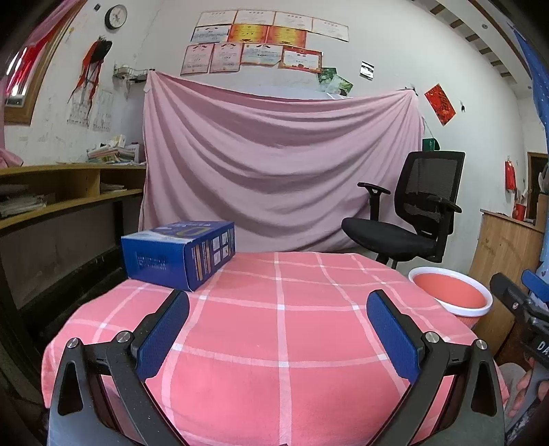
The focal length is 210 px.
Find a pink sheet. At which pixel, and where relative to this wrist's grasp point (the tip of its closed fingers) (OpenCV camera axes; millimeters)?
[275, 161], offset (-4, -433, 1028)

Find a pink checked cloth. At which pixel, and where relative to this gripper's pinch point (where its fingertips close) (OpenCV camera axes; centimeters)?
(281, 326), offset (0.8, 8.0, 10.5)

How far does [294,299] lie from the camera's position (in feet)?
0.96

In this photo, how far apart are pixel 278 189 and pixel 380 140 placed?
2.522 ft

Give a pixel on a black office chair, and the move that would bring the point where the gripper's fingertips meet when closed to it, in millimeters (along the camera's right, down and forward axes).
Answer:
[412,216], offset (808, -123, 926)

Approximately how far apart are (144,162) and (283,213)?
86.2cm

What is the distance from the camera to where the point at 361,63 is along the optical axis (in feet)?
3.51

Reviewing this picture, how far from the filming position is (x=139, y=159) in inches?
40.49

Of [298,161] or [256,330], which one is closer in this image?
[256,330]

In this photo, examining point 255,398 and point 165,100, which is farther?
point 165,100

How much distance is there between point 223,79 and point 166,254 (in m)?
1.29

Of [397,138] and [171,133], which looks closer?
[171,133]

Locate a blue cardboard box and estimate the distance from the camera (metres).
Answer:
(178,254), 0.266 metres

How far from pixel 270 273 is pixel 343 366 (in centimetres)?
23.9

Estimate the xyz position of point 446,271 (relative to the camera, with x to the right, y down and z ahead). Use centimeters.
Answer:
(55.1, 12.9, 50.6)

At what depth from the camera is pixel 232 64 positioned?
1033mm

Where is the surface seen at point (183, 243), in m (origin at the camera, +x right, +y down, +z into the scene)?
(-0.124, 0.016, 0.265)

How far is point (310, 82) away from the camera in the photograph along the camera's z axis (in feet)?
3.62

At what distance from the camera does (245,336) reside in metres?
0.21

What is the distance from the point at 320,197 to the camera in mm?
1232

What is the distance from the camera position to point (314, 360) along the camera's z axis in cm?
18.0
